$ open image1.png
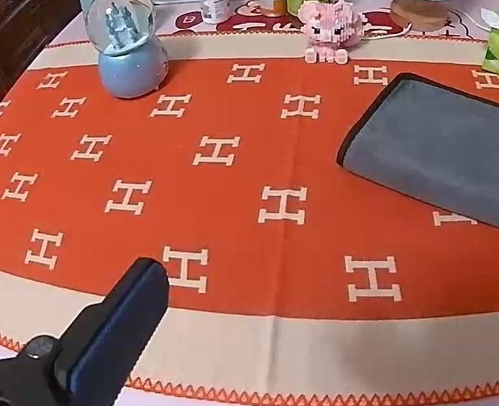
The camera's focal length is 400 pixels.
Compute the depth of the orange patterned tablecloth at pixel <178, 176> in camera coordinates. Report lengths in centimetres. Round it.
45cm
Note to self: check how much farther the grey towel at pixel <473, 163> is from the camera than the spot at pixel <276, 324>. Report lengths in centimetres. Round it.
5cm
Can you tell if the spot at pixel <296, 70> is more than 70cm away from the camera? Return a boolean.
false
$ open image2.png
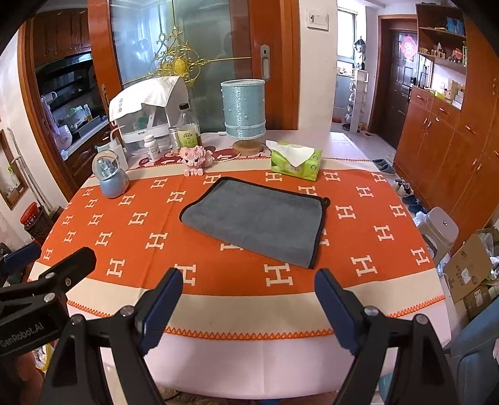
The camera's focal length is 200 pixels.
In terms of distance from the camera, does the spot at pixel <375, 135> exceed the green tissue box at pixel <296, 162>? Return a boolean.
true
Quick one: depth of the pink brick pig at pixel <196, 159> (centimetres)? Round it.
56cm
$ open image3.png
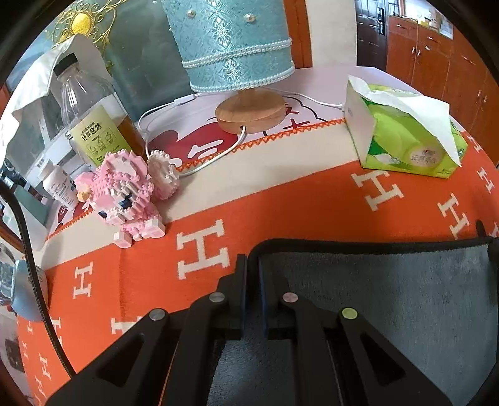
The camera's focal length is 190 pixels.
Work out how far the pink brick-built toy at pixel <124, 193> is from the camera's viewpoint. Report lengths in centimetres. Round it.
13cm
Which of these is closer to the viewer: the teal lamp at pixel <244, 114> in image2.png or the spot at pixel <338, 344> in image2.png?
the spot at pixel <338, 344> in image2.png
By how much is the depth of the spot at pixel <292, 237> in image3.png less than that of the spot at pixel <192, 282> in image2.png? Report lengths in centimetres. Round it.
18cm
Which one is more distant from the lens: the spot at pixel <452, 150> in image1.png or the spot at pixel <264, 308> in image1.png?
the spot at pixel <452, 150> in image1.png
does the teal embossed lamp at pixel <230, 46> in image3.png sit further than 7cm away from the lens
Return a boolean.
true
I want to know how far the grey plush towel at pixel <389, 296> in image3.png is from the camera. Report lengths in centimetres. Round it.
10cm
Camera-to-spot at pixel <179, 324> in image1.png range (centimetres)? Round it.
35cm
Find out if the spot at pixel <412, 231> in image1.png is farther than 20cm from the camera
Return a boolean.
true
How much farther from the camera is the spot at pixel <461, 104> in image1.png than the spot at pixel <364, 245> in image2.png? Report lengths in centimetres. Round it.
8cm
